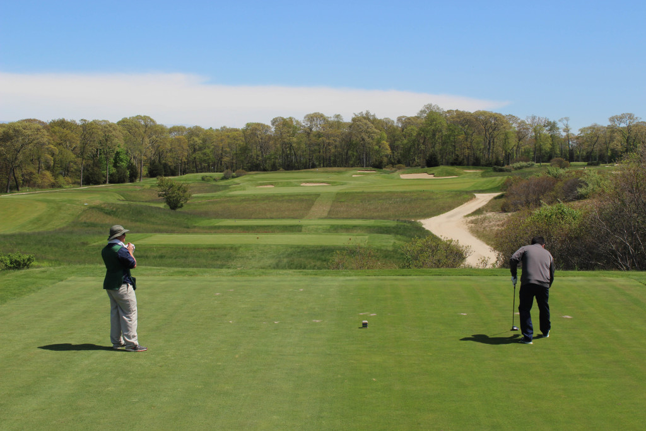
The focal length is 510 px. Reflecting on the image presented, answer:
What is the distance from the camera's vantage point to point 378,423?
595 centimetres

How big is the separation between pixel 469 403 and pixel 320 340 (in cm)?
349

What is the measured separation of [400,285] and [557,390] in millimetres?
7577

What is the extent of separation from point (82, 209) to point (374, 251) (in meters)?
33.9

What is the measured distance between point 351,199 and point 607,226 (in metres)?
48.6

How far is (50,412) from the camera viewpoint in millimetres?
6234

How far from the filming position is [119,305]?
902 cm

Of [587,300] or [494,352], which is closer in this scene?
[494,352]

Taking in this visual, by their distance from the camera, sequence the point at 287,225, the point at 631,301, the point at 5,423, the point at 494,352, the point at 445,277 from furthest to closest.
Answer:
the point at 287,225 > the point at 445,277 > the point at 631,301 > the point at 494,352 > the point at 5,423

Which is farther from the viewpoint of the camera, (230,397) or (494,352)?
(494,352)

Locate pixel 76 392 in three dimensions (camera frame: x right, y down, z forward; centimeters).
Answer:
(-335, 240, 690)

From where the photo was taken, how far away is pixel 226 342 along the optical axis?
9.21 m

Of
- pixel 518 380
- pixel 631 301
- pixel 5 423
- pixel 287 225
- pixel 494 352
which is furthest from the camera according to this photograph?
pixel 287 225

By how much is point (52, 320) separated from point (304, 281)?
22.9 ft

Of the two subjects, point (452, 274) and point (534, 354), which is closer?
point (534, 354)

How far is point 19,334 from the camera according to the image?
9617 mm

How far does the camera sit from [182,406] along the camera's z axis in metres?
6.41

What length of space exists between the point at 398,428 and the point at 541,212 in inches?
1011

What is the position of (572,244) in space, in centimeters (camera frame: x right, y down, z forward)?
(1263, 147, 2573)

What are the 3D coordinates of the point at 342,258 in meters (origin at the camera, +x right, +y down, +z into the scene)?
(1.11, 2.47, 29.28)

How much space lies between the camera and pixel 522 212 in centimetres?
3562

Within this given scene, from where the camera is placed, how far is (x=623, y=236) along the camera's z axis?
75.5 ft

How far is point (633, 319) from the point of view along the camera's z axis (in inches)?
413
